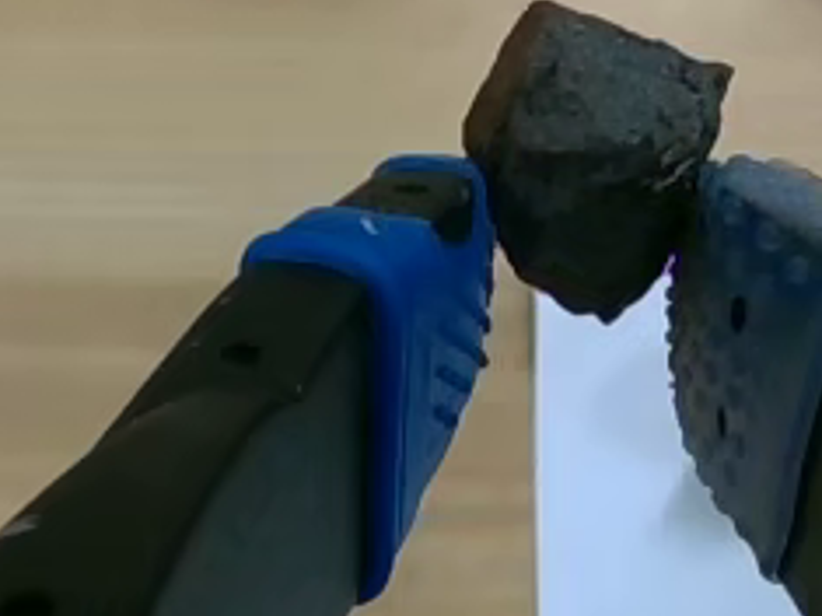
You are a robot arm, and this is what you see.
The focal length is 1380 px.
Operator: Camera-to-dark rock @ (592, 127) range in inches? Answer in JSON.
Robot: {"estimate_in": 5.4}
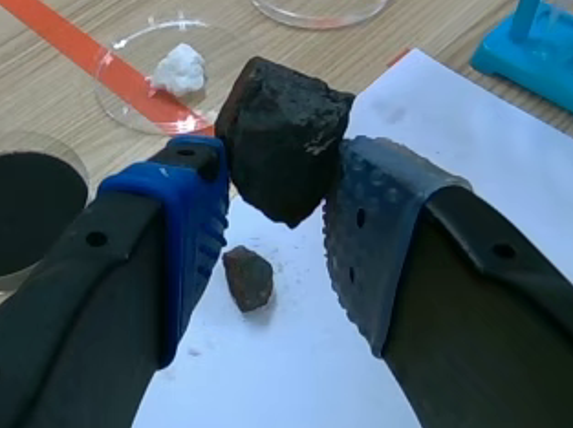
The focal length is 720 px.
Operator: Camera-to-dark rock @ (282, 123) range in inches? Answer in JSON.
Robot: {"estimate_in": 5.3}
